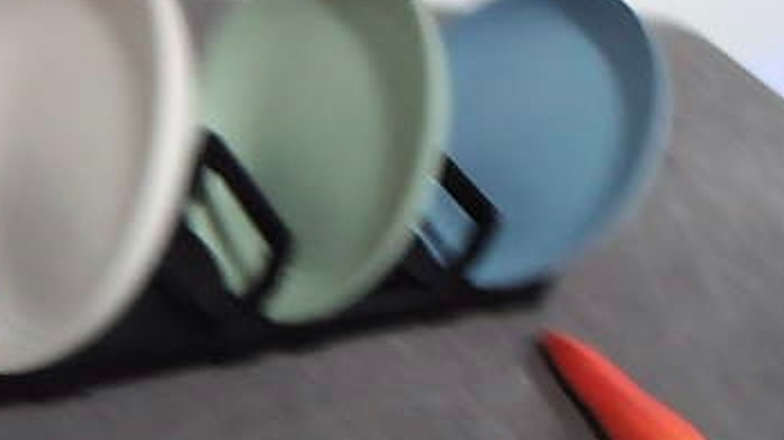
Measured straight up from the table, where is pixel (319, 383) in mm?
0 mm
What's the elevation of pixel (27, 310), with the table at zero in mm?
43 mm
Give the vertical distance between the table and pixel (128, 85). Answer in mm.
136 mm
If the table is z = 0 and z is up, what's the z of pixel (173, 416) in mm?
0 mm
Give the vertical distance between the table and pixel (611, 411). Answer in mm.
21 mm
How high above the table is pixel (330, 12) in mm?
145 mm
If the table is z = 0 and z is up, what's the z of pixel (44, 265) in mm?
57 mm
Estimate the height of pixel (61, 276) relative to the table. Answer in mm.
63 mm
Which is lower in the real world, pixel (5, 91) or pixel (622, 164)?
pixel (5, 91)
